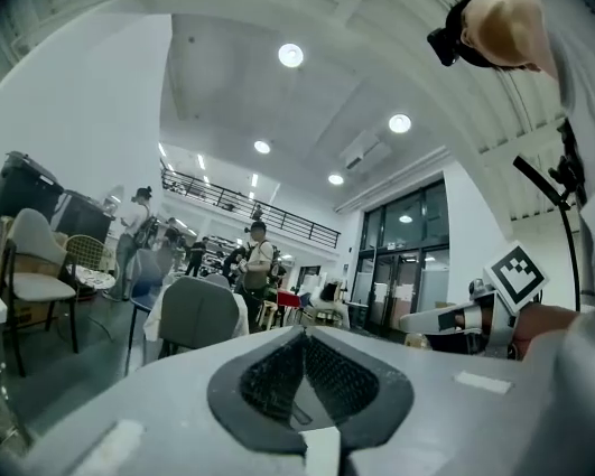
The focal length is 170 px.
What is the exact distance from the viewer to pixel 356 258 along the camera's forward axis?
6.200 m

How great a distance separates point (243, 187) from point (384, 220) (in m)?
6.135

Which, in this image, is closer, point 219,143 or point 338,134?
point 338,134

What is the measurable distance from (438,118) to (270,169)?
19.217 ft

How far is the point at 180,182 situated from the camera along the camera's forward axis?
18.818ft

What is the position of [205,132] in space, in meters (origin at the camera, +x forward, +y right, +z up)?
(5.397, -3.485, 4.009)

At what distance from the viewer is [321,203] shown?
7521 mm

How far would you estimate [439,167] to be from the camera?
3.517 meters

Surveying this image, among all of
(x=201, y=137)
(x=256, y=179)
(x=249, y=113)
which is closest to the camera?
(x=249, y=113)

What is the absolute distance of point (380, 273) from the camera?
16.443 ft

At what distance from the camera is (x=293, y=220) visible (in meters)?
6.949

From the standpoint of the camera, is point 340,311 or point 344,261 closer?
point 340,311

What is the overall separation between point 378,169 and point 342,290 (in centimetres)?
450.2

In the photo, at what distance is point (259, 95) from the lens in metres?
4.094

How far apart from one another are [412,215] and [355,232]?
2.329m

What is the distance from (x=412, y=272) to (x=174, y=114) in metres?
9.618

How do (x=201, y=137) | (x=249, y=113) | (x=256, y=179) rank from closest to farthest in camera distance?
(x=249, y=113) < (x=201, y=137) < (x=256, y=179)

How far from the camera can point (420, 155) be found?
4.013m

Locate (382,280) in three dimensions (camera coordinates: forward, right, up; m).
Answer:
(4.828, 2.648, -1.322)

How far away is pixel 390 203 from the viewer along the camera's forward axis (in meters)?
5.597

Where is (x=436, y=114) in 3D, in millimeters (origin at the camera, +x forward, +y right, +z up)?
(2987, 3509, 3180)

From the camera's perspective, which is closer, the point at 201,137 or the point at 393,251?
the point at 393,251

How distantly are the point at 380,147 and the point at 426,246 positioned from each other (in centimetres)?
314.7
